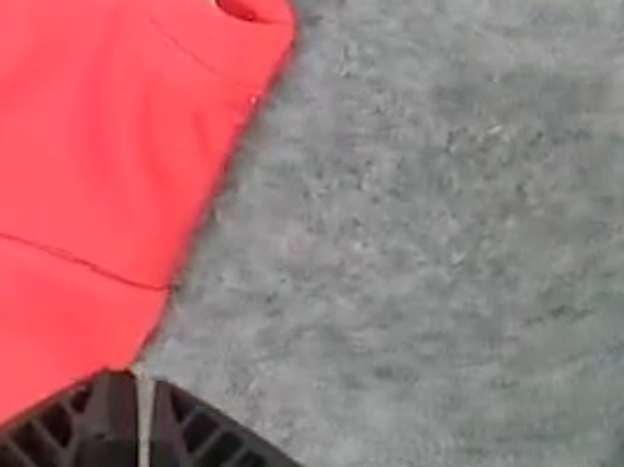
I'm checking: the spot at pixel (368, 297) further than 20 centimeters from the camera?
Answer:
Yes
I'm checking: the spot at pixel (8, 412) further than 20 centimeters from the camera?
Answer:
Yes
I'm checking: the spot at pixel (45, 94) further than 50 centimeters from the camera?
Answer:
No
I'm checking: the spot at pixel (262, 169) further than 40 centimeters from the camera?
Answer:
No
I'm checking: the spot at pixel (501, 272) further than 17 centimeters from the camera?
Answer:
Yes
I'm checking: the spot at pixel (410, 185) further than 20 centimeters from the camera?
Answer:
Yes
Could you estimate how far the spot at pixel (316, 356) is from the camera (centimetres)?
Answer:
29.0 centimeters
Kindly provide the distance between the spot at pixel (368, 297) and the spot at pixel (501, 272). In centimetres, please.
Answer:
3.9 centimeters
